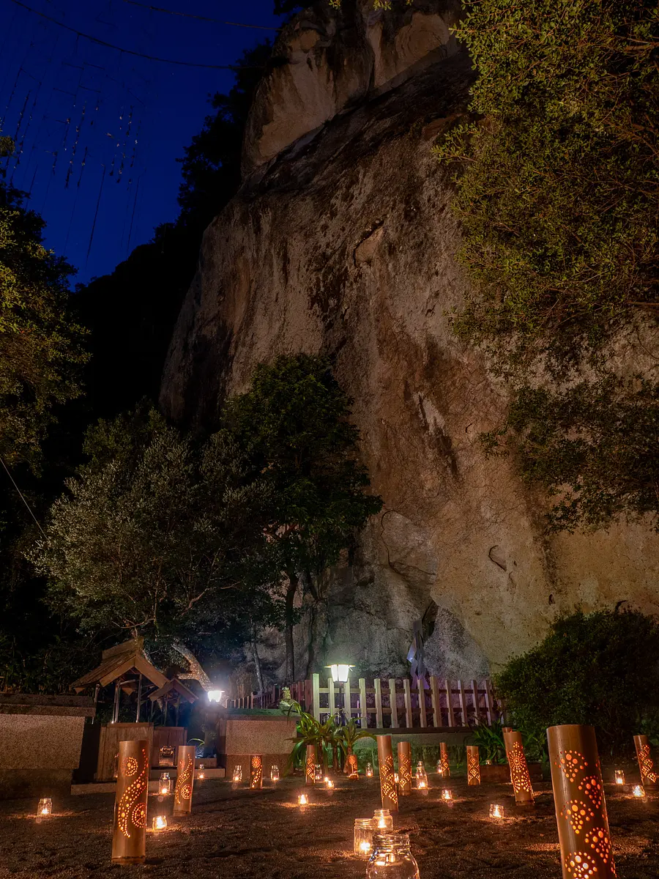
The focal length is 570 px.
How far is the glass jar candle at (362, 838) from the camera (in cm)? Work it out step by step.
Edges: (363, 818), (363, 858)
Physical size: about 24.7 cm
Apparent size = 858 - 818 = 40 px
Depth = focal length * physical size / apparent size = 570 * 24.7 / 40 = 352.0 cm
